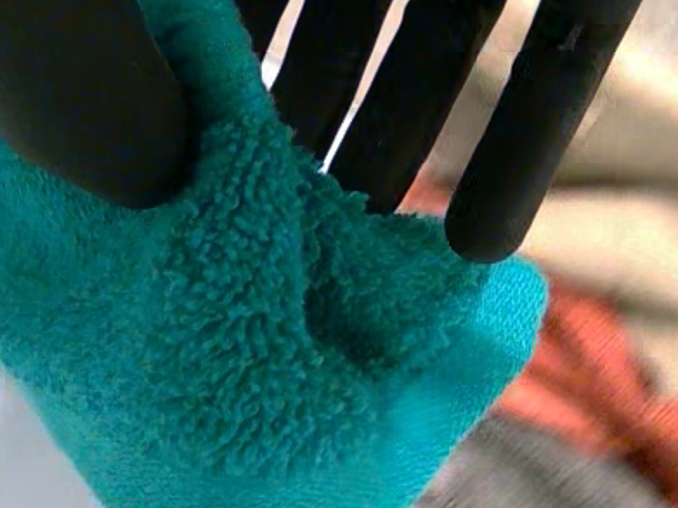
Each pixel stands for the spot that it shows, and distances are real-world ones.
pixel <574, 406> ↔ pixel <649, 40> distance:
0.45m
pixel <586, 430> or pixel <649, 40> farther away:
pixel <649, 40>
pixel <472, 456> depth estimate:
0.24m
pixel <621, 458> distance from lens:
0.24m
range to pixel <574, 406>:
0.23m
